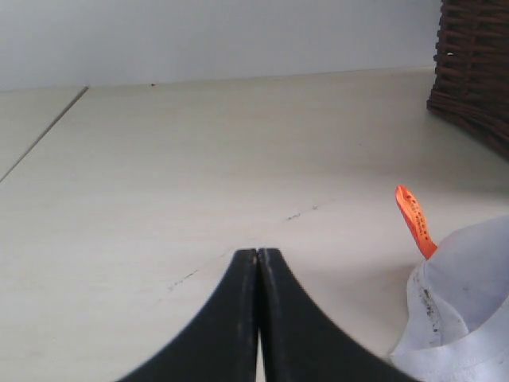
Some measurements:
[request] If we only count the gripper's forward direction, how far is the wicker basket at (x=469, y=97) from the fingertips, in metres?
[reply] About 0.344 m.
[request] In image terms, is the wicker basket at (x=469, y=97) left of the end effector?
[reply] No.
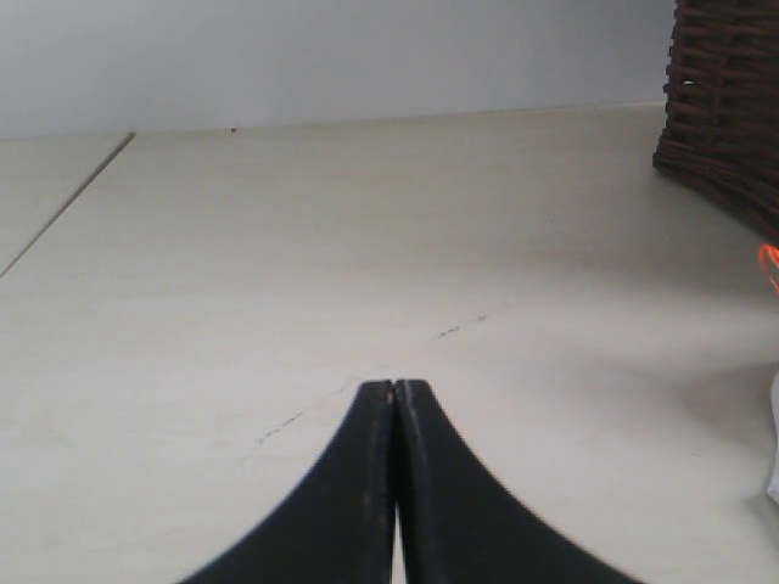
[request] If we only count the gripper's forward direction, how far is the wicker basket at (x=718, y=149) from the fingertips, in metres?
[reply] About 0.354 m.
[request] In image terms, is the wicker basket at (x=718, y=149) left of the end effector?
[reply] No.
